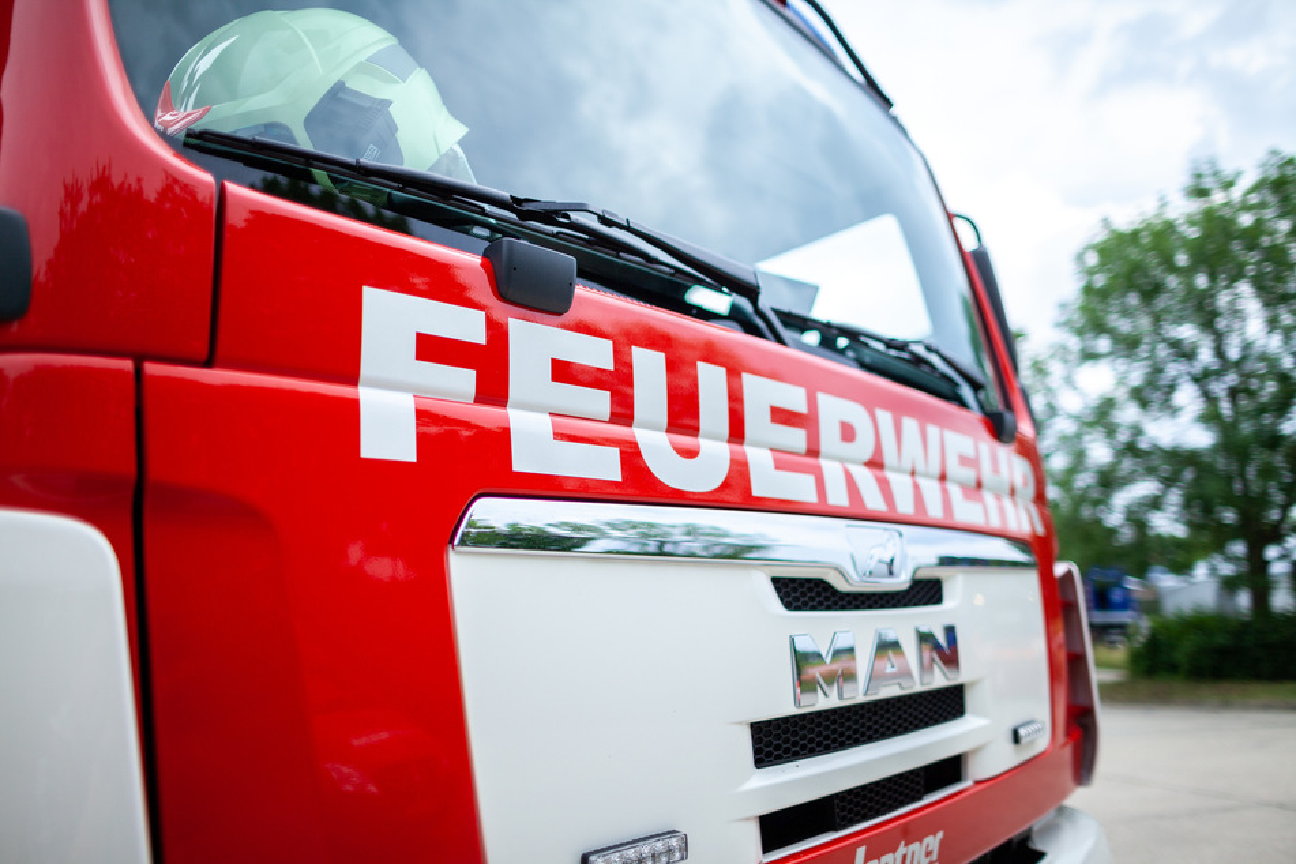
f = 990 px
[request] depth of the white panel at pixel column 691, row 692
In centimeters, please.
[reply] Depth: 149.2 cm.
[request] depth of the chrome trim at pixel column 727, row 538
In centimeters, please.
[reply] Depth: 157.7 cm.
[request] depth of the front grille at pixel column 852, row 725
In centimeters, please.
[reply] Depth: 177.3 cm.
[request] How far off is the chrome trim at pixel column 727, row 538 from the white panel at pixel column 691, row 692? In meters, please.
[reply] That's roughly 0.245 m.
